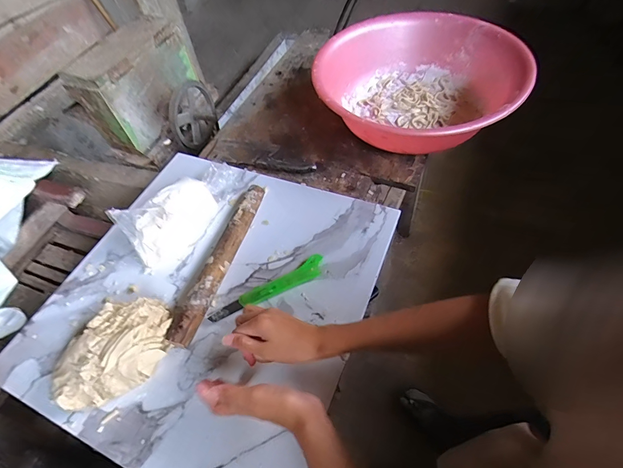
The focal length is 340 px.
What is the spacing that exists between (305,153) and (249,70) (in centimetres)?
171.5

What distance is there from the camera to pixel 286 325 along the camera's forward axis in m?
0.40

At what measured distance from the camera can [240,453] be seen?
418mm

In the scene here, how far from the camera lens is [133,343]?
1.489 feet

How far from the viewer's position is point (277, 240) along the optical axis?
59.5 cm

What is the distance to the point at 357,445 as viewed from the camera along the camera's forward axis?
107.9cm

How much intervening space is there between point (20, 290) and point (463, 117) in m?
1.34

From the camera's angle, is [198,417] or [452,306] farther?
[198,417]

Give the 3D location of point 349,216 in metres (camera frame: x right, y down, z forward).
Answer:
(0.067, -0.031, 0.597)

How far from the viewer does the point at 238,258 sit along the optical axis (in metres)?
0.58

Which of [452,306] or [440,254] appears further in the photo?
[440,254]

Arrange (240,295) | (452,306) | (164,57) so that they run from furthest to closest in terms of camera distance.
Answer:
(164,57) > (240,295) > (452,306)

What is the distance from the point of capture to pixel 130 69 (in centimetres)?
91.5

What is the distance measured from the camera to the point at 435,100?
754 mm

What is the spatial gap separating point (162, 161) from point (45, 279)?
521 mm

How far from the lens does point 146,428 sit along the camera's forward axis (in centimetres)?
44.6

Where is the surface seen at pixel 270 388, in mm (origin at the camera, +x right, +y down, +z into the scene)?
(-43, 162, 354)

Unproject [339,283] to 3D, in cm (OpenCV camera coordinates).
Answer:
(4.4, 7.8, 53.0)

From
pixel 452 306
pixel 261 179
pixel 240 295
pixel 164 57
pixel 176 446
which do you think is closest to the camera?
pixel 452 306

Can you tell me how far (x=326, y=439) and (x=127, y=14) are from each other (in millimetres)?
1975

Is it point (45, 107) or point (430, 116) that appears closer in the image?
point (430, 116)

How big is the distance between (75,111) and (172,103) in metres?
0.28

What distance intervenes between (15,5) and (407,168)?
5.473 feet
